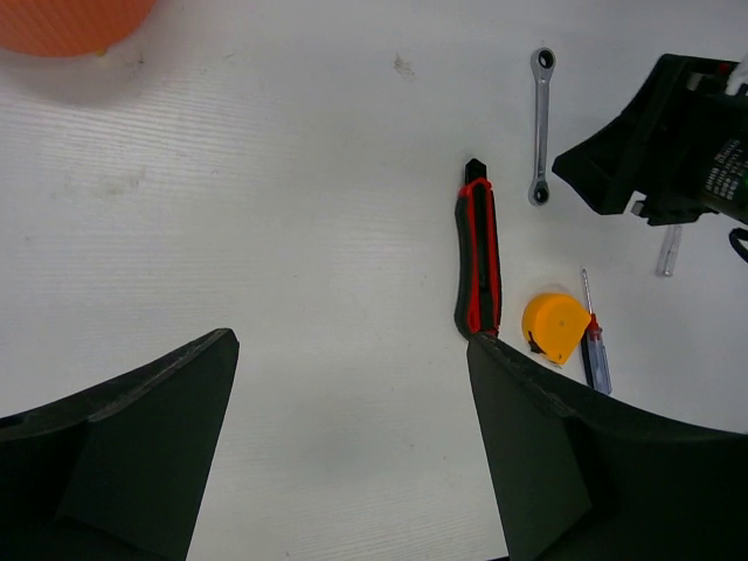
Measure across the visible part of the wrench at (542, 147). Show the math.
True size: about 13.8 cm
Endpoints: (542, 205), (543, 48)
Size in the image = sqrt((543 - 542)^2 + (205 - 48)^2) = 157 px
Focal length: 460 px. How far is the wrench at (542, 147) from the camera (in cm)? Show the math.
Distance = focal length * true size / size in the image = 460 * 13.8 / 157 = 40.4 cm
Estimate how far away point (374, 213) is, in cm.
36.6
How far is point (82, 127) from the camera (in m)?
0.30
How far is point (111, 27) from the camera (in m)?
0.27
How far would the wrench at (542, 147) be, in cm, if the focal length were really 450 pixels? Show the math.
Distance = focal length * true size / size in the image = 450 * 13.8 / 157 = 39.6 cm
